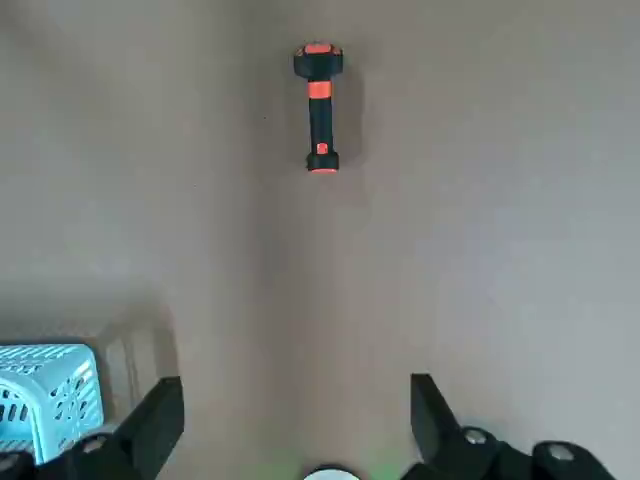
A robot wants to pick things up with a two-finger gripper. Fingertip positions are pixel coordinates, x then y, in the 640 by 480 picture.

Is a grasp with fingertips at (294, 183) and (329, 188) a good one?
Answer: No

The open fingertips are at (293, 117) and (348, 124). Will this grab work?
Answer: Yes

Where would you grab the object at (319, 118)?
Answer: [[302, 110], [337, 111]]

